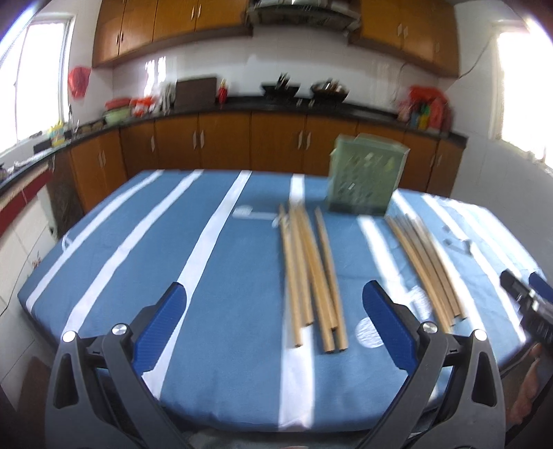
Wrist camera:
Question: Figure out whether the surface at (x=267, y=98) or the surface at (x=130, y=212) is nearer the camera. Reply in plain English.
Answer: The surface at (x=130, y=212) is nearer the lens.

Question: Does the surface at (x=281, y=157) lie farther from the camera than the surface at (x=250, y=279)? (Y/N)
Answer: Y

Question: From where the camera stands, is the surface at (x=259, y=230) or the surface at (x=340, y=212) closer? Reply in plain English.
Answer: The surface at (x=259, y=230), I think.

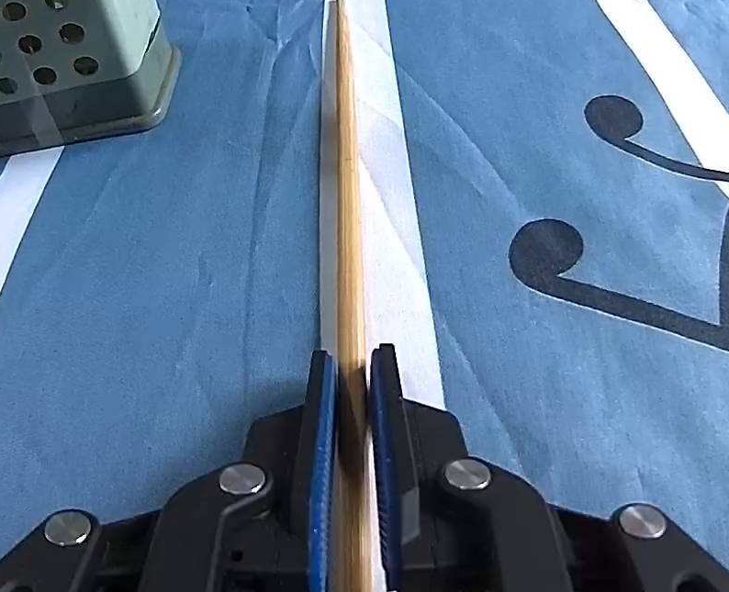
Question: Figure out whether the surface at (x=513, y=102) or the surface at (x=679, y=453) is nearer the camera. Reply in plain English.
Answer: The surface at (x=679, y=453) is nearer the lens.

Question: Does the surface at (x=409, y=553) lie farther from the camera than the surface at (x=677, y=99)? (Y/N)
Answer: N

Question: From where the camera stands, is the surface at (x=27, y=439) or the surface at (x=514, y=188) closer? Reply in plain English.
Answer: The surface at (x=27, y=439), I think.

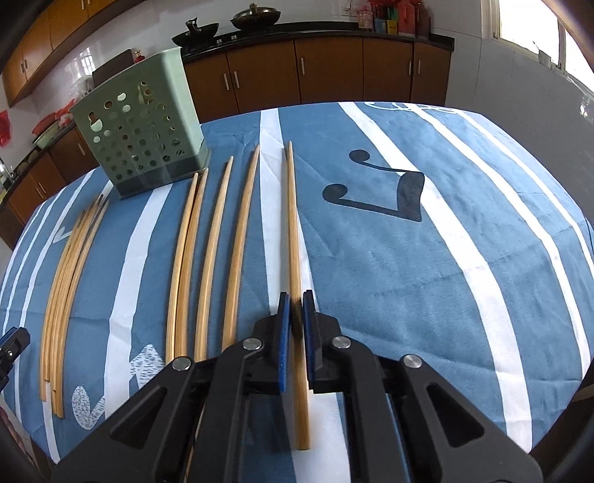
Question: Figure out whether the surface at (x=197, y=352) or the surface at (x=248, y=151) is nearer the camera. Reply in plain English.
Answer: The surface at (x=197, y=352) is nearer the lens.

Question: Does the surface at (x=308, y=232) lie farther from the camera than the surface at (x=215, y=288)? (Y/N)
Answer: Y

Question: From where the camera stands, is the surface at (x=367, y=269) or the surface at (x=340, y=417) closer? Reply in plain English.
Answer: The surface at (x=340, y=417), I think.

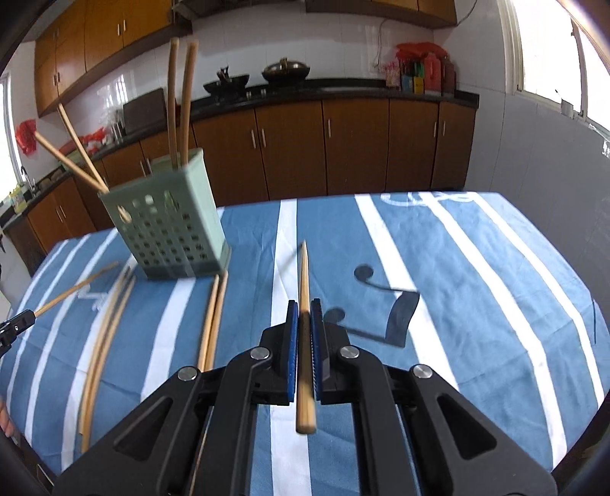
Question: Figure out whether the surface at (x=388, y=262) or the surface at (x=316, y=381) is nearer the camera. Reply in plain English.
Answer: The surface at (x=316, y=381) is nearer the lens.

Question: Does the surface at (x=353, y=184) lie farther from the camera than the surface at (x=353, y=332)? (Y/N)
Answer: Y

